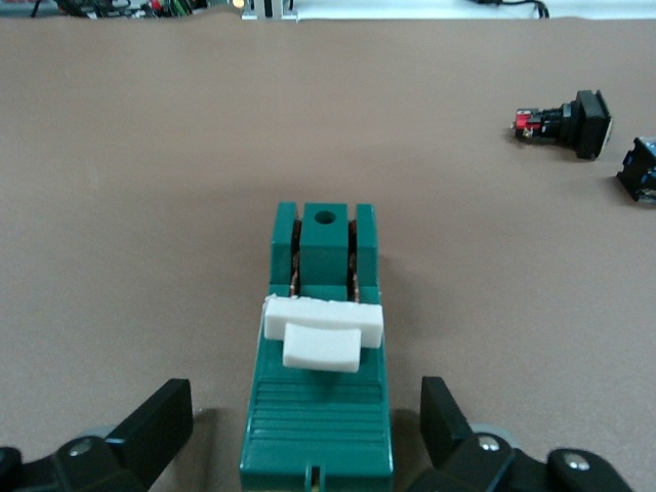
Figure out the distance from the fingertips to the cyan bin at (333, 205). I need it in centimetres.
not in the image
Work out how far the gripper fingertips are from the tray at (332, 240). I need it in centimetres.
can't see any tray
